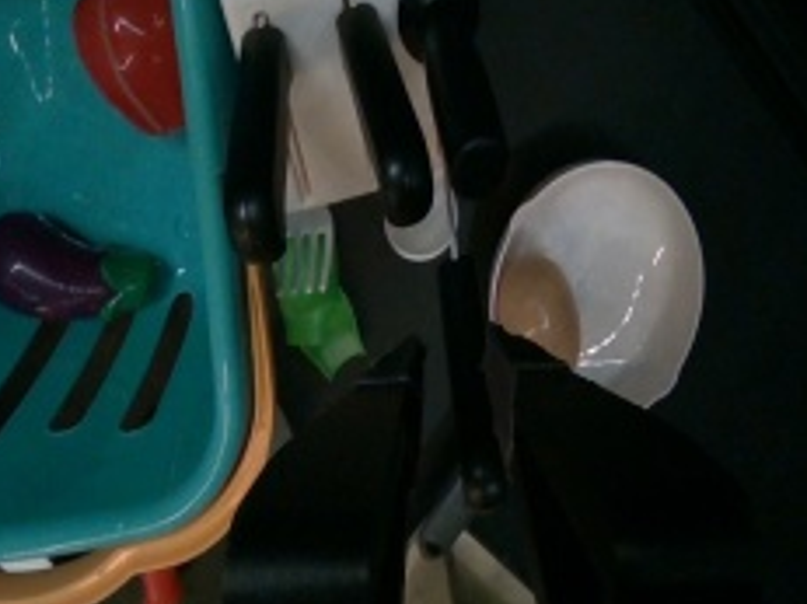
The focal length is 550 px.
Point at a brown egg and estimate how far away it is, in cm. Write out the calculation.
Pixel: (536, 305)
Edge pixels: (497, 310), (574, 310)
Apparent size = 574 - 497 = 77 px
Physical size ≈ 3.9 cm
Distance from the camera = focal length * physical size / apparent size = 550 * 3.9 / 77 = 27.9 cm
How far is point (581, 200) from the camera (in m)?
0.286
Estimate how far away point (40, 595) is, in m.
0.196
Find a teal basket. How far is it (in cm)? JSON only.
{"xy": [96, 434], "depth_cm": 22.0}
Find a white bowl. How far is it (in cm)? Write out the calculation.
Pixel: (623, 242)
Edge pixels: (515, 221), (697, 318)
Apparent size = sqrt((697 - 515)^2 + (318 - 221)^2) = 206 px
Physical size ≈ 10.6 cm
Distance from the camera = focal length * physical size / apparent size = 550 * 10.6 / 206 = 28.3 cm
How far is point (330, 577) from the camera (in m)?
0.070
